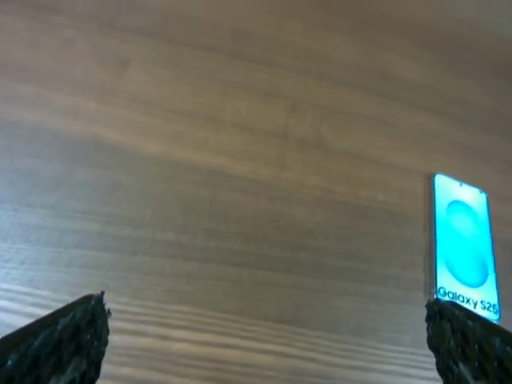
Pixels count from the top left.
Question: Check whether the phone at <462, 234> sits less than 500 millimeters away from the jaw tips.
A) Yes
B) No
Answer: A

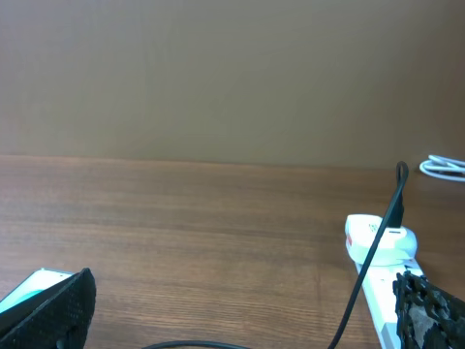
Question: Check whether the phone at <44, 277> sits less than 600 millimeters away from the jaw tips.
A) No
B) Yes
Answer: B

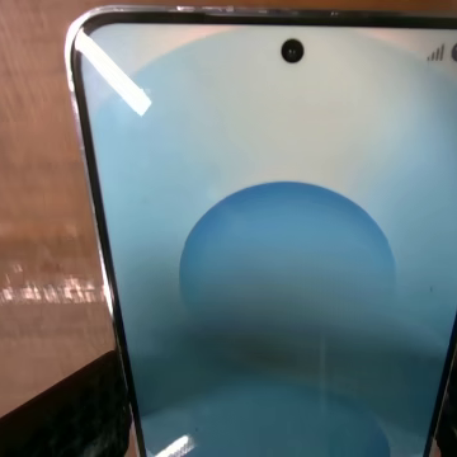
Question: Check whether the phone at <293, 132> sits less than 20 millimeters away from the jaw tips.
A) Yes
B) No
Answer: B

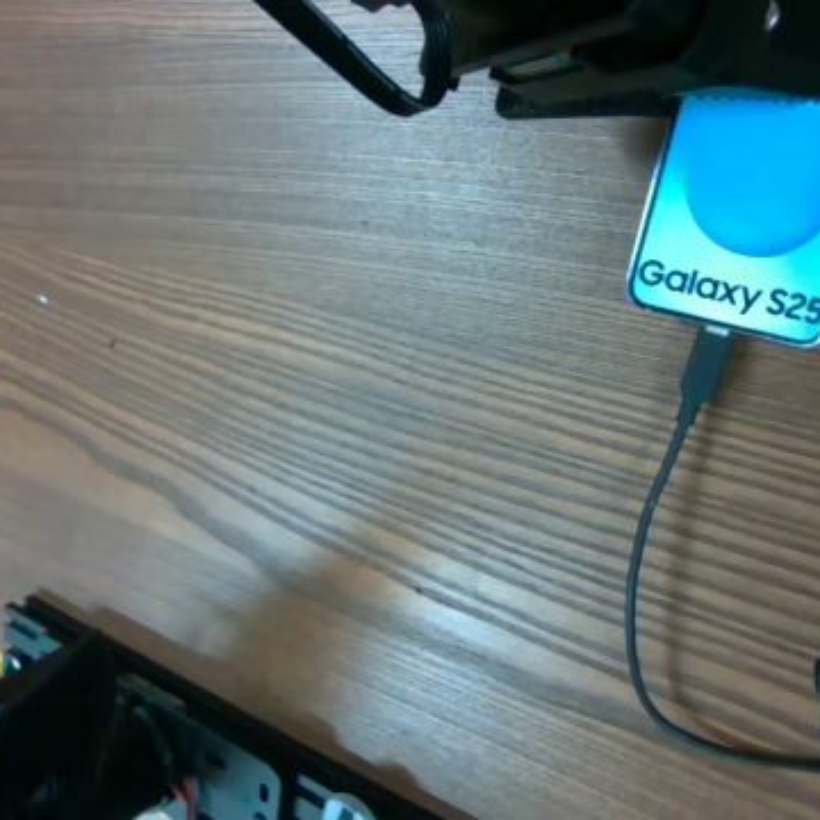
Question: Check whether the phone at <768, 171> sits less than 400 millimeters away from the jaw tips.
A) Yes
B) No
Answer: A

